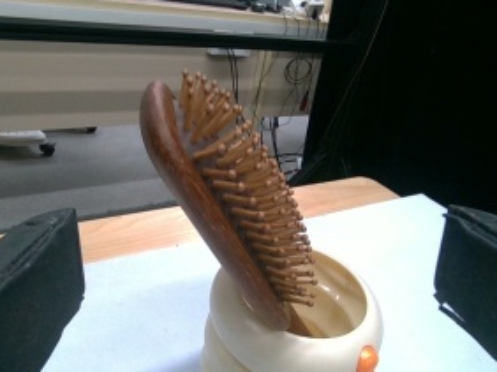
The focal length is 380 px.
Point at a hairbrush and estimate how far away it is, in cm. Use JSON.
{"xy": [224, 180], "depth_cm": 13.9}
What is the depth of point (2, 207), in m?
1.410
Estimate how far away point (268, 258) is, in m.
0.164
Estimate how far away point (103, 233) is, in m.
0.426
